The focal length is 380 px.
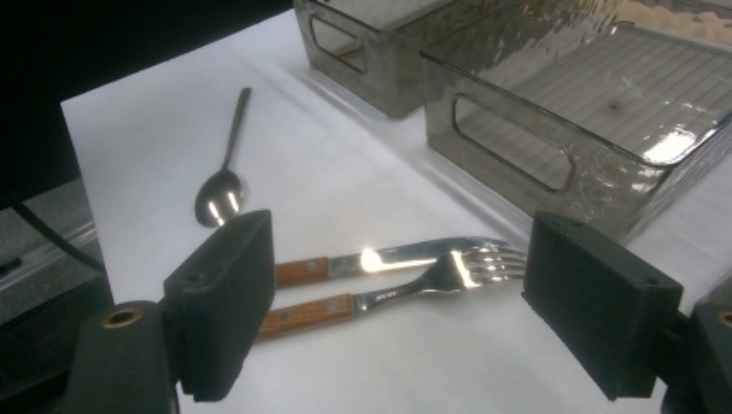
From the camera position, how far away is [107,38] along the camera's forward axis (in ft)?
2.997

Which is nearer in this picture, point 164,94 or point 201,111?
point 201,111

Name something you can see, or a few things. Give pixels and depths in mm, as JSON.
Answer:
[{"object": "spoon", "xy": [227, 173], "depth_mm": 294}, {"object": "fork", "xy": [415, 285], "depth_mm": 208}]

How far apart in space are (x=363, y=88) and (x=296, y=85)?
86 millimetres

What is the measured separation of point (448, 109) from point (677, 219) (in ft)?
0.494

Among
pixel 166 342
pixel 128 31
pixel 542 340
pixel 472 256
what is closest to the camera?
pixel 166 342

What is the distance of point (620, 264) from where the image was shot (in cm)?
7.2

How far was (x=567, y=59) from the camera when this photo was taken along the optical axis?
337 millimetres

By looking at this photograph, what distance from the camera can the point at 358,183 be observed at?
27.6 cm

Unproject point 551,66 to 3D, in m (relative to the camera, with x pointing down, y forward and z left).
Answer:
(-0.125, 0.332, -0.166)

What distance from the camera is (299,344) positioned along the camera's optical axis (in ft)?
0.667

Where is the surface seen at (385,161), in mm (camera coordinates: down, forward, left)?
(-35, 288, -16)

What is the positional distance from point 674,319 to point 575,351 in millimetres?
21

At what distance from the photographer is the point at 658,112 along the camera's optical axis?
0.276m

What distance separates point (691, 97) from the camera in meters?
0.282

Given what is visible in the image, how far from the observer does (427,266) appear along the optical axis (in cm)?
22.3

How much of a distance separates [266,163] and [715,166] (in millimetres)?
313

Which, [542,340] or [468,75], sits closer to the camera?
[542,340]
